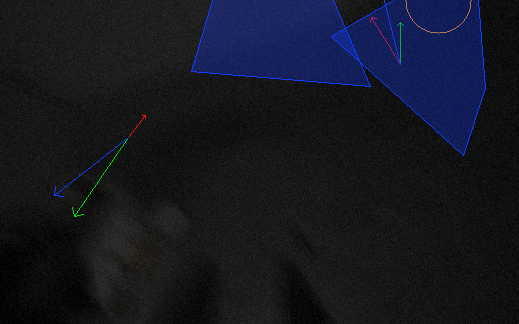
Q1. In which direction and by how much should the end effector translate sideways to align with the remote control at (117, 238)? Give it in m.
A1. left 0.088

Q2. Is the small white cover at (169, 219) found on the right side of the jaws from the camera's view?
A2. no

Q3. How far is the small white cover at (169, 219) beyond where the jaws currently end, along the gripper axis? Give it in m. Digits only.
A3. 0.198

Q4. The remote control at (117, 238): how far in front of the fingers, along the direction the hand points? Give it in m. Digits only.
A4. 0.028

